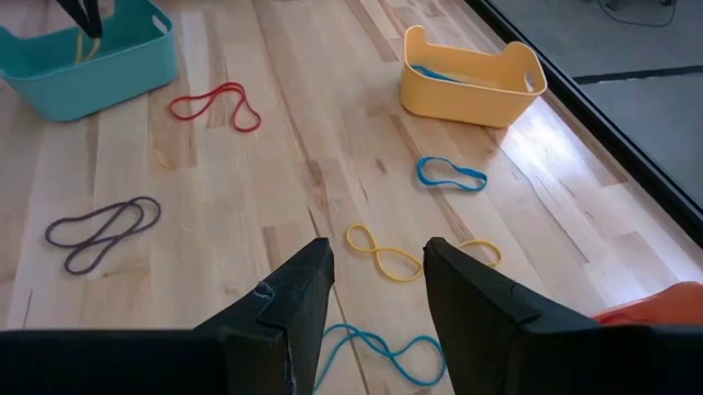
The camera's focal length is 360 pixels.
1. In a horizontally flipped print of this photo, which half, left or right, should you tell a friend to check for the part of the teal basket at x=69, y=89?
right
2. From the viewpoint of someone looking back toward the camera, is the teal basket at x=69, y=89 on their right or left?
right
